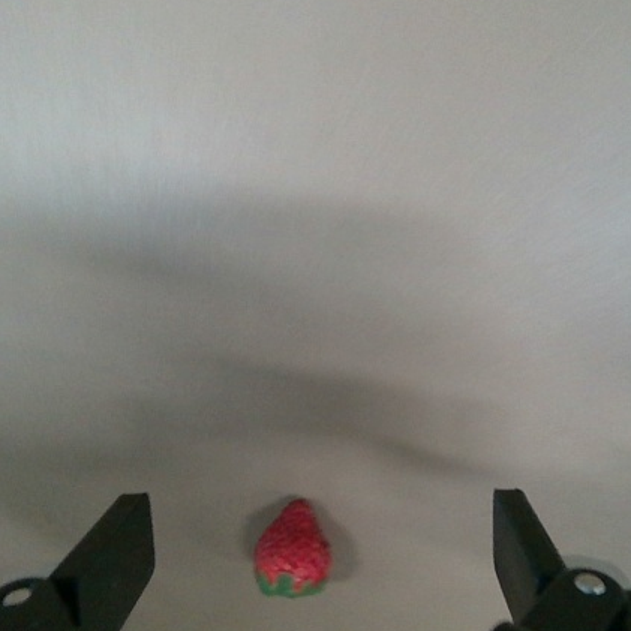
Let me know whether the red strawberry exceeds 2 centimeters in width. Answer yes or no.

yes

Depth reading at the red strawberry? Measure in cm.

24.2

